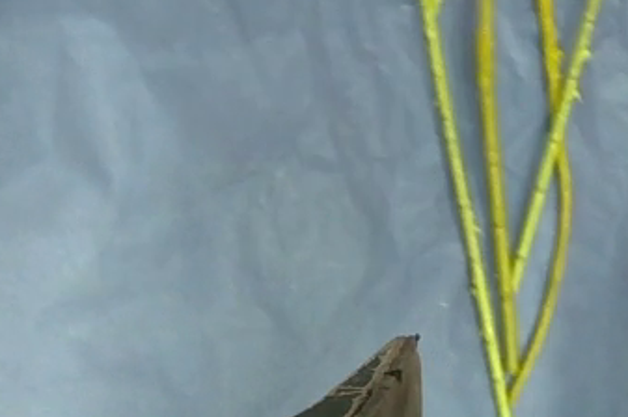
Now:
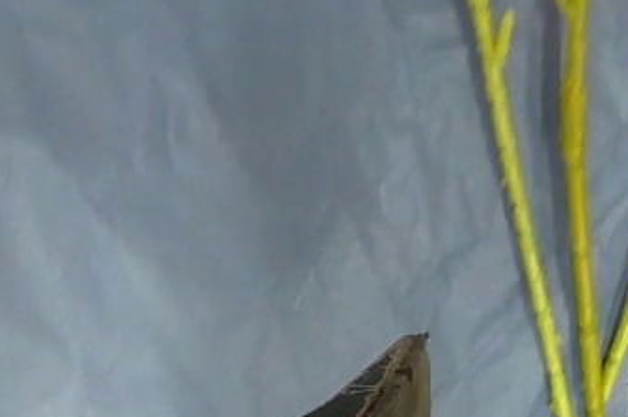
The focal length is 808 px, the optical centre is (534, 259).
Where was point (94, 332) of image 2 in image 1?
[131, 175]
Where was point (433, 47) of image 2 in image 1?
[386, 2]
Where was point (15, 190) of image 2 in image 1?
[90, 61]
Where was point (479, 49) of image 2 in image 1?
[420, 0]
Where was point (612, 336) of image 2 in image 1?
[518, 235]
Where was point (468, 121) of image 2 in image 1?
[411, 57]
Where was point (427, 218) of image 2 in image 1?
[380, 124]
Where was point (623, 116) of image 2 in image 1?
[520, 68]
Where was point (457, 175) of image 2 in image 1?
[402, 95]
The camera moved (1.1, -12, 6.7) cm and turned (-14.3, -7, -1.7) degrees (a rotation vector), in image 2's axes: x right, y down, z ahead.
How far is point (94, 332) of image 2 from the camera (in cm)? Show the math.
Same point in image 1: (131, 175)
Lens distortion: small
Without the rotation = (131, 175) rotated by (14.3, 7, 1.7) degrees = (234, -40)
Shift in y = -40 − 332 = -372 px
Pixels from centre = -40 − 259 = -299 px
Depth = (focal length × move down − pixels from centre × move ahead) / shift = (808 × (-12) − (-299) × 6.7) / (-372) = (-9696 − (-2003.3)) / (-372) = -7692.7 / (-372) = 20.7 cm
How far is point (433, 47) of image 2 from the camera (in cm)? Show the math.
Same point in image 1: (386, 2)
Lens distortion: small
Without the rotation = (386, 2) rotated by (14.3, 7, 1.7) degrees = (487, -242)
Shift in y = -242 − 47 = -289 px
Pixels from centre = -242 − 259 = -501 px
Depth = (focal length × move down − pixels from centre × move ahead) / shift = (808 × (-12) − (-501) × 6.7) / (-289) = (-9696 − (-3356.7)) / (-289) = -6339.3 / (-289) = 21.9 cm
